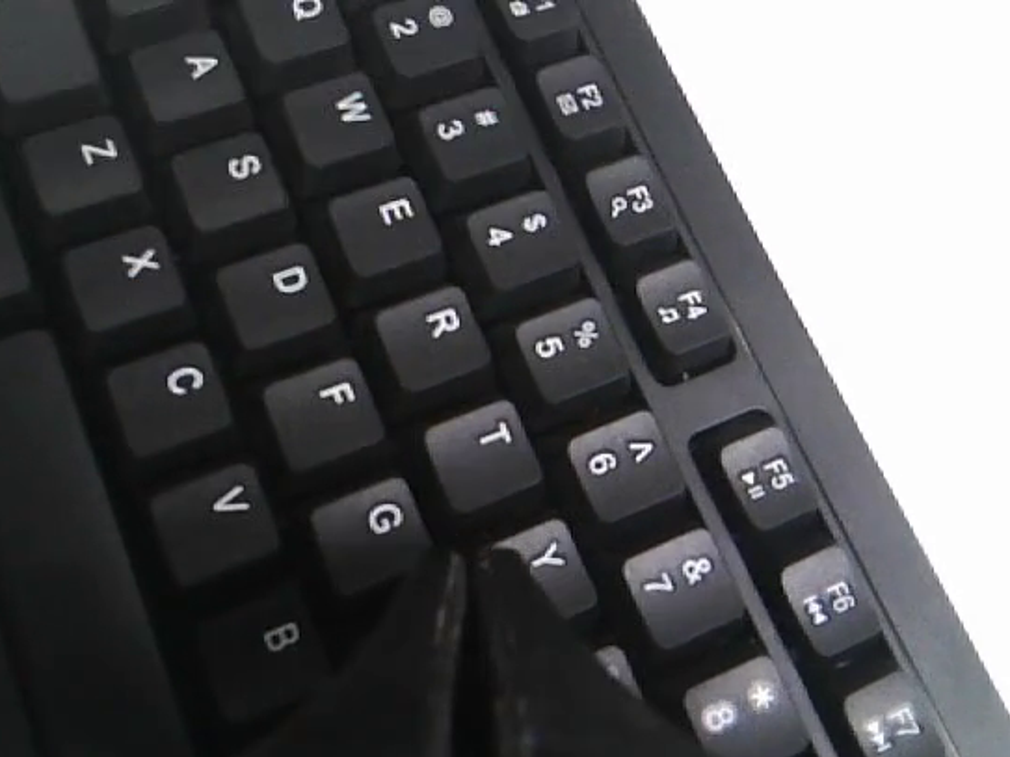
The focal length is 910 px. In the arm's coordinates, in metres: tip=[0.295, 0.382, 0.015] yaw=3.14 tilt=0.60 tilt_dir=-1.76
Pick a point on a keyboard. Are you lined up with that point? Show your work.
Keyboard: pixel (266, 298)
Where the gripper would land if lowered vertically: (464, 665)
Offset right in the picture ~ -0.029 m
Offset up in the picture ~ 0.050 m
Picture right, in the arm's axes = (cos(yaw), sin(yaw)) = (cos(3.14), sin(3.14)) = (-1.000, 0.002)
Picture up, in the arm's axes = (-sin(yaw), cos(yaw)) = (-0.002, -1.000)
Move = offset right * picture right + offset up * picture up = -0.029 * (-1.000, 0.002) + 0.050 * (-0.002, -1.000) = (0.029, -0.050) m
Target = tip + move = (0.295, 0.382) + (0.029, -0.050) = (0.324, 0.332) m
Distance to move = sqrt(0.029**2 + (-0.050)**2) = 0.058 m
Lined up (within 0.02 m)? 0.058 >= 0.02, so no
